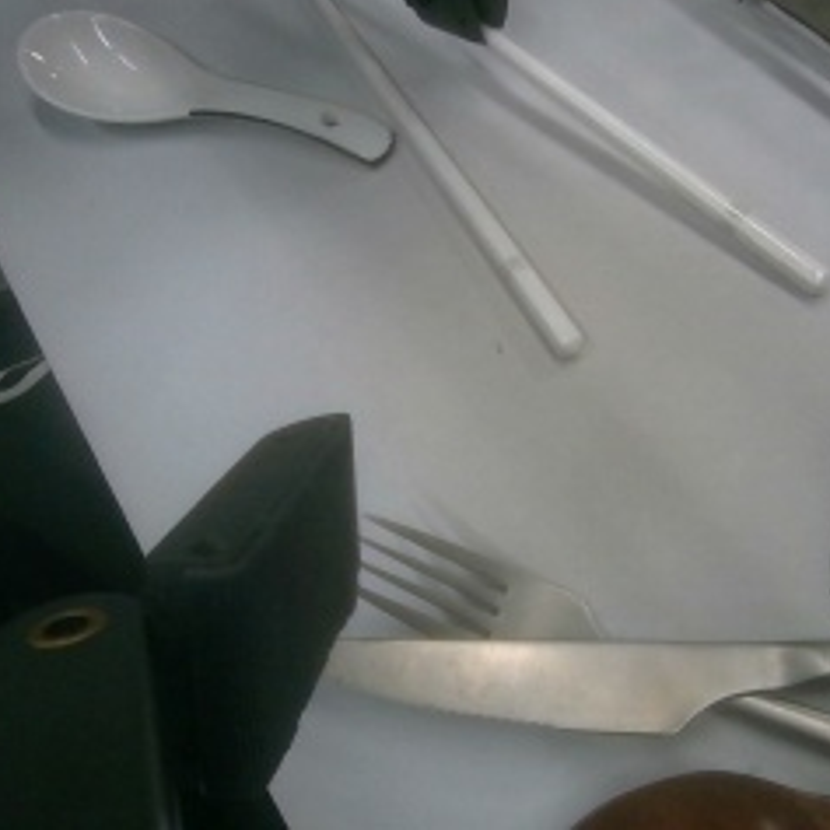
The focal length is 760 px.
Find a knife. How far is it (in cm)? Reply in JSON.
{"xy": [618, 688], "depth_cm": 17.0}
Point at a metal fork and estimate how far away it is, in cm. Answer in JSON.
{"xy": [488, 600], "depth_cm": 18.5}
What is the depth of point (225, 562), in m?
0.07
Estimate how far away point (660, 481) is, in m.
0.20
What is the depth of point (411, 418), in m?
0.21
